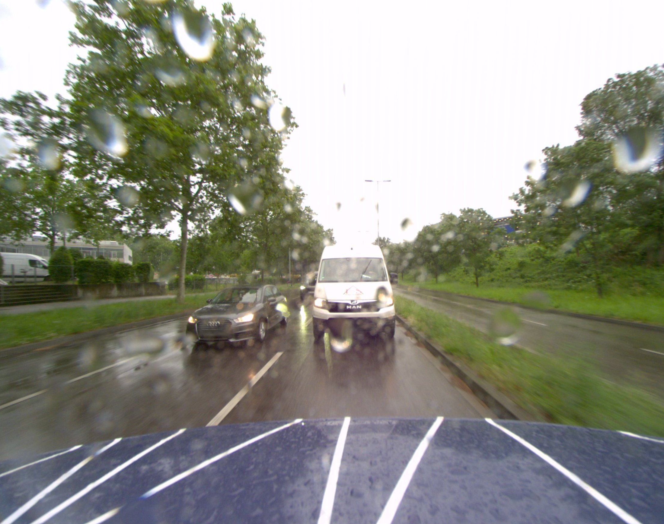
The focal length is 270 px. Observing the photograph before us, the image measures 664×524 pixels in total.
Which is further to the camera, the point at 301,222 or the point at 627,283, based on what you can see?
the point at 301,222

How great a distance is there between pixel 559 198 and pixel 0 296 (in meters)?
30.6

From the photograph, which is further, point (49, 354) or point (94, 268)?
point (94, 268)

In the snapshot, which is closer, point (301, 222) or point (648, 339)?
point (648, 339)

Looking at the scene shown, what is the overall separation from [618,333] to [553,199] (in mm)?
8419

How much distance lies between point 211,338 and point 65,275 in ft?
68.7

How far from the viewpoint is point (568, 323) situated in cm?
1168

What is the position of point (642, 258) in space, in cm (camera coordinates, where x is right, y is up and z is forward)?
(2262, 27, 1863)

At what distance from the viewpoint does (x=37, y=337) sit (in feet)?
24.7

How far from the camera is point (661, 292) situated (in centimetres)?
1328

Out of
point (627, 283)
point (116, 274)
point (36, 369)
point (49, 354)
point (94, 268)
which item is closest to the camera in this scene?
point (36, 369)

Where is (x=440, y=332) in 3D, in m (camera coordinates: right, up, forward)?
(2.35, -1.51, 5.69)

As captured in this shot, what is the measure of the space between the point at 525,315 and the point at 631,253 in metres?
14.0

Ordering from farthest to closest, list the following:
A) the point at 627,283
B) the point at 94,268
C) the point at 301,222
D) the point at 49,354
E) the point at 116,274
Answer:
the point at 301,222
the point at 116,274
the point at 94,268
the point at 627,283
the point at 49,354

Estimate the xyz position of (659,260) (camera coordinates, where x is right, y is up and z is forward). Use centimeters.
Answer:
(2121, 13, 1651)

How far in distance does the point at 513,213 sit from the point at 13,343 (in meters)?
22.4

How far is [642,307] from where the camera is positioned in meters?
11.3

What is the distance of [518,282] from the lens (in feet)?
89.5

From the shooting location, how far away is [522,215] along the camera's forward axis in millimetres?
16957

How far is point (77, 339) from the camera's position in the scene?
26.0 feet

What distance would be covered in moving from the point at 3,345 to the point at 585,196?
22213 millimetres

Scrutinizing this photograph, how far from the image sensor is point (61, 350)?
734 cm

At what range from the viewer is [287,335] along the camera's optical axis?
8.10m
